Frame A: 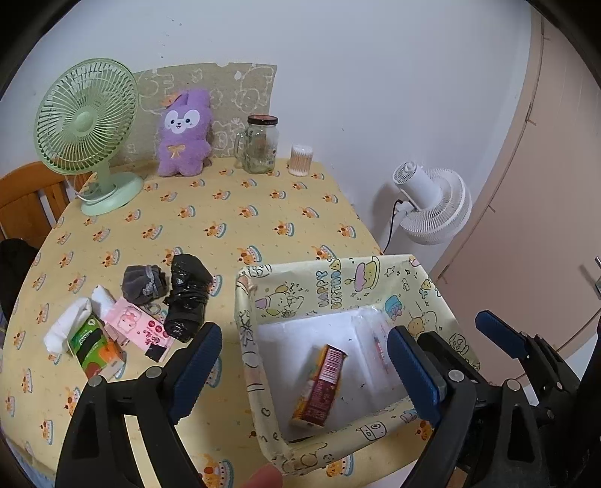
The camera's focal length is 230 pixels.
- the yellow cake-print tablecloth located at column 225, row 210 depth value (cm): 40.4
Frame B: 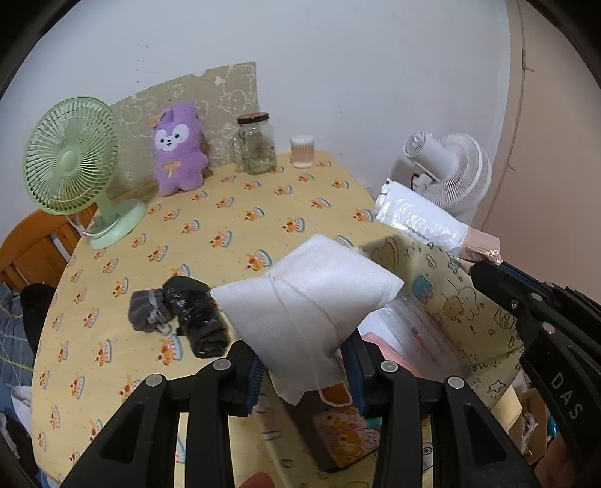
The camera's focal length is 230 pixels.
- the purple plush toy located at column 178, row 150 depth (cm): 41.5
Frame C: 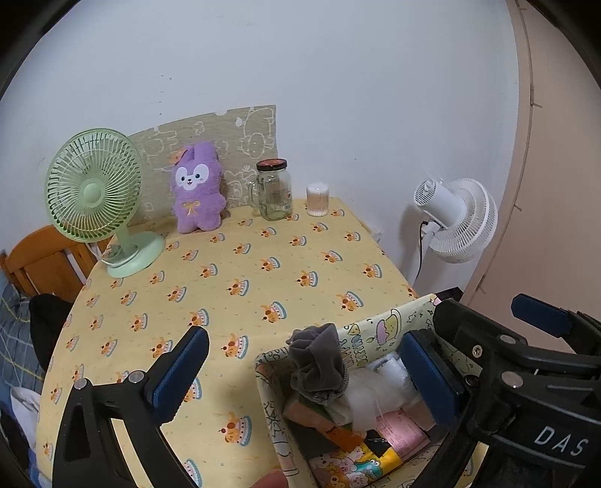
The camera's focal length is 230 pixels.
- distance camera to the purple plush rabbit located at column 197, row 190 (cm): 47.7
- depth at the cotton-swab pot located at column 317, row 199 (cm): 54.3
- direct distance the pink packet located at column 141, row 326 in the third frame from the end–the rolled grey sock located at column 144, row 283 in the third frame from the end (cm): 5.0
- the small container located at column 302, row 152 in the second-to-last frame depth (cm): 49.3
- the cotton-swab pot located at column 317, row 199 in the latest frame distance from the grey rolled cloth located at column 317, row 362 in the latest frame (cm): 46.1
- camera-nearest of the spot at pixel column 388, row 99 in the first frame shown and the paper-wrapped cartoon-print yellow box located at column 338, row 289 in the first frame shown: paper-wrapped cartoon-print yellow box located at column 338, row 289 in the first frame shown
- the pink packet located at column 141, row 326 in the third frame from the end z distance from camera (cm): 20.7
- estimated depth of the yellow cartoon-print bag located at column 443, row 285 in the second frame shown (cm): 18.8
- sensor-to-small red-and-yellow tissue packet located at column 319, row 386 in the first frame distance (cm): 16.9
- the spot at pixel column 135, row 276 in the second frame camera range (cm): 29.6
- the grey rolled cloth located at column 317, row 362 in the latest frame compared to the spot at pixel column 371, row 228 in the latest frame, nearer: grey rolled cloth located at column 317, row 362 in the latest frame
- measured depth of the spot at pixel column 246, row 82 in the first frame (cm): 44.0
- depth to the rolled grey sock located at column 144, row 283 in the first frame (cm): 22.4
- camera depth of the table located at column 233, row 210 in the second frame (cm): 40.1
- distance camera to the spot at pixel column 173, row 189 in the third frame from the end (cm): 42.9
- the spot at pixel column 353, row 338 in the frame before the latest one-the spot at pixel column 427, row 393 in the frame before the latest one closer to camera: spot at pixel column 427, row 393 in the frame before the latest one
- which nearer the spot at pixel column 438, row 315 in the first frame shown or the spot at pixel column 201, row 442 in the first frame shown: spot at pixel column 201, row 442 in the first frame shown
